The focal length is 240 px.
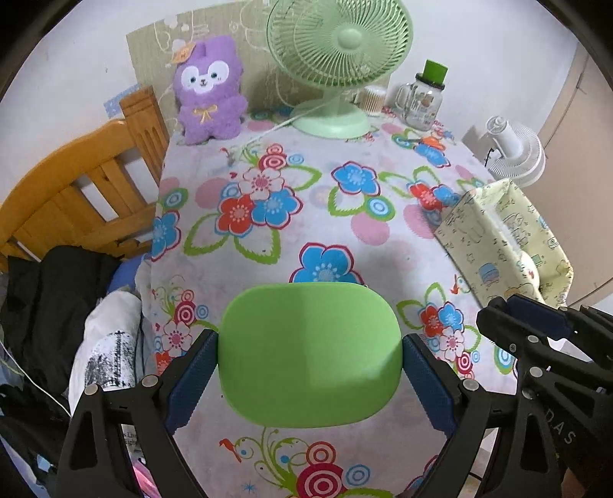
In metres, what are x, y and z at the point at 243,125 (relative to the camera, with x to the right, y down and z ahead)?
(-0.139, -0.300, 0.419)

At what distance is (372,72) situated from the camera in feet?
0.849

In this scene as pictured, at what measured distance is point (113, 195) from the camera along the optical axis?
0.436m

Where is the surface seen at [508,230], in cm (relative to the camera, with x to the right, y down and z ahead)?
(32.7, -6.1, 27.8)

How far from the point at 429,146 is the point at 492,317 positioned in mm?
467

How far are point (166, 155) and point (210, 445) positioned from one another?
49.1cm

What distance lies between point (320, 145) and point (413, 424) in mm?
449

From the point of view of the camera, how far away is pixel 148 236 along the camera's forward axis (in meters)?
0.622

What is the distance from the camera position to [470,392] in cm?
6.0

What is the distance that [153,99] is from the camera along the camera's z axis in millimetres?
302

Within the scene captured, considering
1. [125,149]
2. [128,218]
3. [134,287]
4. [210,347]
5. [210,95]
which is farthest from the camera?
[128,218]

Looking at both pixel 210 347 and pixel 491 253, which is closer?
pixel 210 347

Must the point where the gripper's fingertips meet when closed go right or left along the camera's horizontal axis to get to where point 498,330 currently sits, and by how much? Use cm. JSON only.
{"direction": "right", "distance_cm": 11.0}

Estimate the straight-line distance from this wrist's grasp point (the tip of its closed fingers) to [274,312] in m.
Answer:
0.030

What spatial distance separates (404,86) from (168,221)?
569mm

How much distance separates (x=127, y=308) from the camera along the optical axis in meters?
0.383

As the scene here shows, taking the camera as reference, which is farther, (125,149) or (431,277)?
(125,149)

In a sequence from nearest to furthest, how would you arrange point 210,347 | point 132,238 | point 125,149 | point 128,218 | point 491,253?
point 210,347 → point 491,253 → point 125,149 → point 128,218 → point 132,238

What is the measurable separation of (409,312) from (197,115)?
1.525 ft

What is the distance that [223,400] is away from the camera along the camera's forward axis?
202mm

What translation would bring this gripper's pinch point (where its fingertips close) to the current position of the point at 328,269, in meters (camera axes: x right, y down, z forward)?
(0.023, -0.032, 0.145)

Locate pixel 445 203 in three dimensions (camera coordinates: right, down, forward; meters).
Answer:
(0.234, -0.110, 0.345)

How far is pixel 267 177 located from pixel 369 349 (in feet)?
1.021

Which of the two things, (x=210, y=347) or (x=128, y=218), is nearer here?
(x=210, y=347)

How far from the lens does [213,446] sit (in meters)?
0.176

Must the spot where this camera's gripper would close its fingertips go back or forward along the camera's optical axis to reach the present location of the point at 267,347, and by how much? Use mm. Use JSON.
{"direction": "back", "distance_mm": 27}

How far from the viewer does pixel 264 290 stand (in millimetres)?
113
